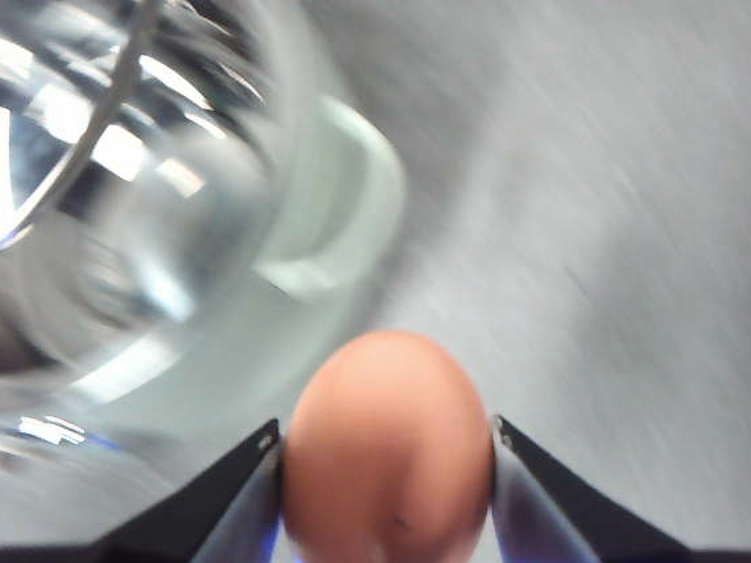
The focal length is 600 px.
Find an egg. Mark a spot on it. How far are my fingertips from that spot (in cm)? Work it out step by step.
Where the fingertips would meet: pixel (386, 434), depth ≈ 13.4 cm
Egg: pixel (390, 459), depth ≈ 10.3 cm
Ahead = object depth − fingertip depth = 10.3 − 13.4 = -3.1 cm
Right of the fingertips ≈ 0.1 cm
Down from the fingertips ≈ -0.2 cm
Total distance = √(ahead² + right² + down²) = √((-3.1)² + 0.1² + (-0.2)²) = 3.1 cm
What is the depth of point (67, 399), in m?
0.21
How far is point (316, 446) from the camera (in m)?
0.11
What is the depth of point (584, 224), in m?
0.32
